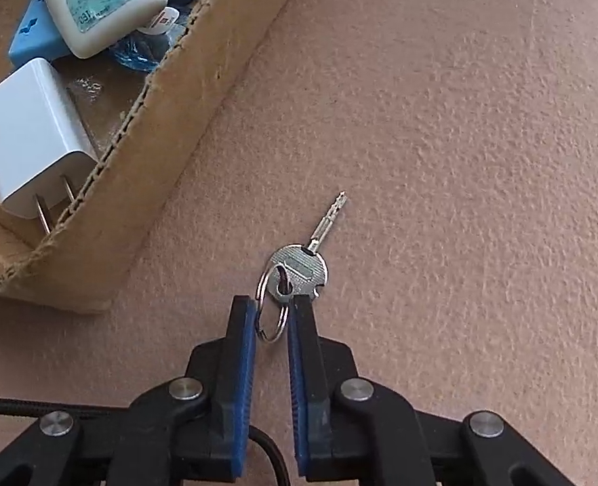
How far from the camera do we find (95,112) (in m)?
0.140

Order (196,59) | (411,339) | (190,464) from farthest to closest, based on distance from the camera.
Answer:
(411,339) → (196,59) → (190,464)

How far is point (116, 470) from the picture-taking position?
5.7 cm

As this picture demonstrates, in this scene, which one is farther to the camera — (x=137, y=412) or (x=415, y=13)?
(x=415, y=13)

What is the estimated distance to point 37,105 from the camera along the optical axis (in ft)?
0.370

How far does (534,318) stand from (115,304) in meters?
0.151

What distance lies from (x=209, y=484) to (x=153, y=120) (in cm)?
11.6

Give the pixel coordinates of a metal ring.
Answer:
[270,329]

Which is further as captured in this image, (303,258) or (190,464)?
(303,258)

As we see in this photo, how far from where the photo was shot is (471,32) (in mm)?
162

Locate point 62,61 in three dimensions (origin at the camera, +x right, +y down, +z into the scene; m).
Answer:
(-0.100, -0.075, 0.143)

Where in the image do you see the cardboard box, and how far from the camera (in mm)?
[200, 55], 95 mm

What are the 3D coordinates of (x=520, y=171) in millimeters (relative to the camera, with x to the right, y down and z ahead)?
(89, -26, 150)

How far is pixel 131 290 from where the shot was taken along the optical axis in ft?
0.439

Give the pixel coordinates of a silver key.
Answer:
(308, 264)

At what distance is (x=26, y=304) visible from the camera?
0.423 feet

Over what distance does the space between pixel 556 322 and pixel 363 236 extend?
86mm

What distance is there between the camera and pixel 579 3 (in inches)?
6.80

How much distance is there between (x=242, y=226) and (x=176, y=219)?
0.023 meters

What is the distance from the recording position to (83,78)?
14.3 cm
